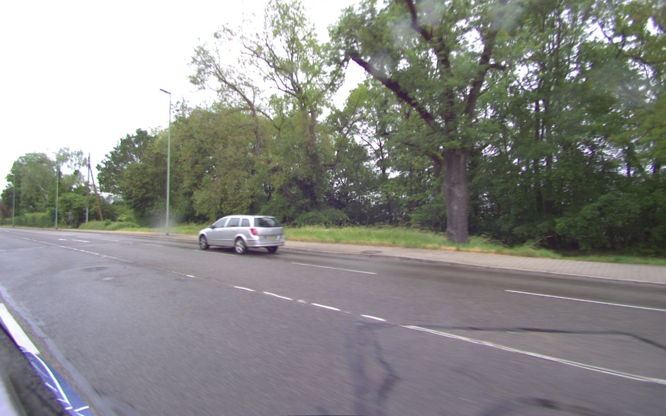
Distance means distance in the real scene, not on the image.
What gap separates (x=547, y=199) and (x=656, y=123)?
17.6 m

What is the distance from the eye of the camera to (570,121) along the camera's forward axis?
22801mm

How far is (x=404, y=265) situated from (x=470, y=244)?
6.71 meters

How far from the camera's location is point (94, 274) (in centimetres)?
873

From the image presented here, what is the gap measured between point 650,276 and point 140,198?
151 ft

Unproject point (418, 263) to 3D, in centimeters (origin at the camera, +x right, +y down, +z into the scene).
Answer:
(283, 173, 1086)

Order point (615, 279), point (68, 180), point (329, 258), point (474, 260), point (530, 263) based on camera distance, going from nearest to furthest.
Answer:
point (615, 279), point (530, 263), point (474, 260), point (329, 258), point (68, 180)

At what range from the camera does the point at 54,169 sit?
2206 inches

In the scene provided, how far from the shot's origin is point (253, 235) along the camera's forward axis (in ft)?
40.7

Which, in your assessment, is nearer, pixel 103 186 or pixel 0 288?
pixel 0 288

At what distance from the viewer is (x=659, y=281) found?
24.7ft

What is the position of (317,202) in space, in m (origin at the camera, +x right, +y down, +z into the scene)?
(-1.04, -0.44, 33.50)

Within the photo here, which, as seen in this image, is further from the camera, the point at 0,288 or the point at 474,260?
the point at 474,260

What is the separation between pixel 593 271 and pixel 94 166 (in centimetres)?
5360

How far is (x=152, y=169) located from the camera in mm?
43499

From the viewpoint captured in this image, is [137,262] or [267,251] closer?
[137,262]

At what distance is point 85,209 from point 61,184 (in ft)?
41.8

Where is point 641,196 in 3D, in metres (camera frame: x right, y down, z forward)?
(20.90, -0.70, 23.04)

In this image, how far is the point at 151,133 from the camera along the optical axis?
59364 mm

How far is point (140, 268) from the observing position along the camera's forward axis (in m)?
9.66

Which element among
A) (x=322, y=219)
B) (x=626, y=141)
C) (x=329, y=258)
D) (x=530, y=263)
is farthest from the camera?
(x=322, y=219)

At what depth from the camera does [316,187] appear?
101ft

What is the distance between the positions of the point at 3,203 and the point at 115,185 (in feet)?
138
